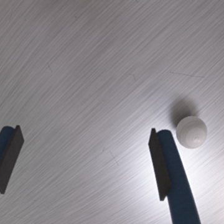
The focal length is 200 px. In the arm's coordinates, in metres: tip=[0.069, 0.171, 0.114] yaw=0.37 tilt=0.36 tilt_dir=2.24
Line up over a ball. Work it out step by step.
Ball: pixel (191, 132)
Going straight down, the gripper lands at: (102, 99)
Error right in the image: about 0.095 m
Error up in the image: about -0.022 m
Image right, in the arm's axes = (cos(yaw), sin(yaw)) = (cos(0.37), sin(0.37)) = (0.932, 0.362)
Image up, in the arm's axes = (-sin(yaw), cos(yaw)) = (-0.362, 0.932)
Move = error right * image right + error up * image up = 0.095 * (0.932, 0.362) + (-0.022) * (-0.362, 0.932) = (0.097, 0.014) m
Goal = tip + move = (0.069, 0.171) + (0.097, 0.014) = (0.166, 0.185) m
Distance to move = sqrt(0.097^2 + 0.014^2) = 0.098 m
Lined up before moving (within 0.02 m)? 0.098 >= 0.02, so no
